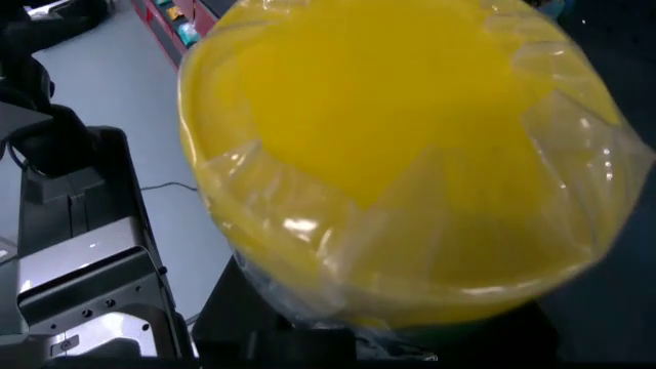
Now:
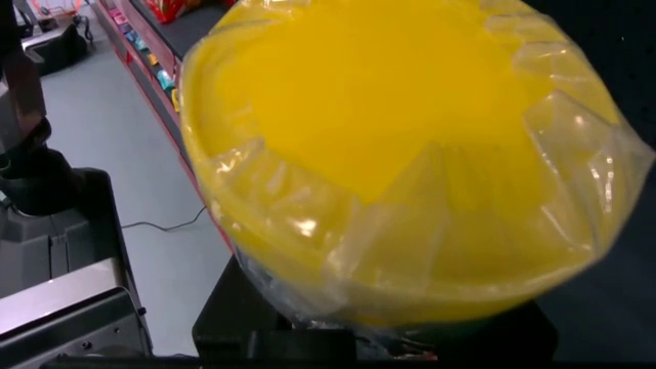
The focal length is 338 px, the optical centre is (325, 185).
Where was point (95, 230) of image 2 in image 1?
[112, 189]
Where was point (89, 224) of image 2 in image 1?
[106, 184]
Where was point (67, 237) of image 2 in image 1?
[85, 196]
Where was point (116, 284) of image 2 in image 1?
[135, 243]
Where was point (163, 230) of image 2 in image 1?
[192, 189]
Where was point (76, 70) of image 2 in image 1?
[98, 31]
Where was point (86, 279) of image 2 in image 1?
[105, 238]
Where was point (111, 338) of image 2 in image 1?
[133, 296]
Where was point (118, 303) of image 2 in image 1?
[138, 262]
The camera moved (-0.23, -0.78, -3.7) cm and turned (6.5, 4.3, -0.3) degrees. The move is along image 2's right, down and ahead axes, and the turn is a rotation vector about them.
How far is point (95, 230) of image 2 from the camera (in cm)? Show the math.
In image 1: (112, 189)
Lens distortion: small
Corrected for the turn = (112, 189) rotated by (-6.5, -4.3, 0.3) degrees = (73, 228)
Disparity in x = 73 − 95 = -22 px
Pixels from centre = 73 − 325 = -252 px
Depth = (focal length × move right − pixels from centre × move ahead) / disparity = (338 × (-0.23) − (-252) × (-3.7)) / (-22) = (-77.74 − 932.4) / (-22) = -1010.14 / (-22) = 45.9 cm
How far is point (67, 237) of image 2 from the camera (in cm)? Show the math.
In image 1: (85, 196)
Lens distortion: small
Corrected for the turn = (85, 196) rotated by (-6.5, -4.3, 0.3) degrees = (42, 235)
Disparity in x = 42 − 67 = -25 px
Pixels from centre = 42 − 325 = -283 px
Depth = (focal length × move right − pixels from centre × move ahead) / disparity = (338 × (-0.23) − (-283) × (-3.7)) / (-25) = (-77.74 − 1047.1) / (-25) = -1124.84 / (-25) = 45.0 cm
